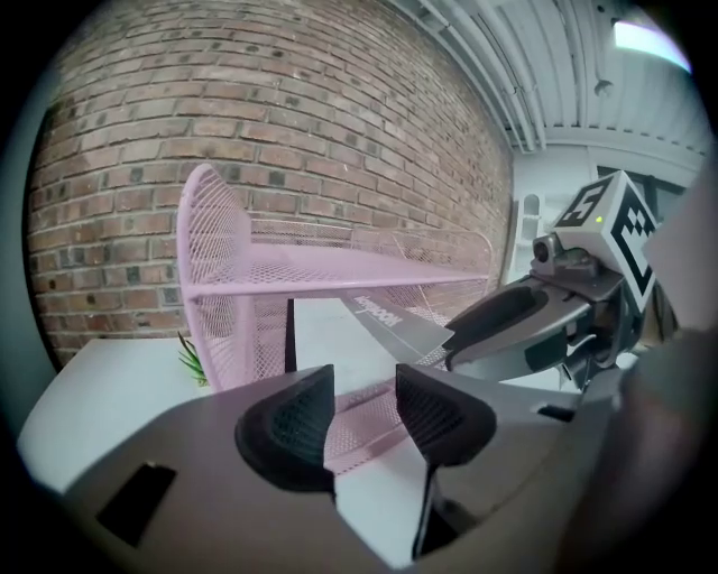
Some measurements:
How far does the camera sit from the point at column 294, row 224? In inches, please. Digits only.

16.3

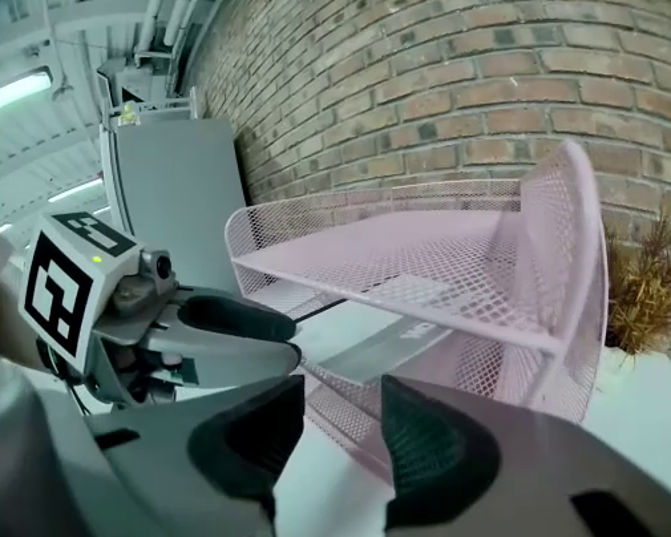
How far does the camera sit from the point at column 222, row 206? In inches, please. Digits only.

31.0

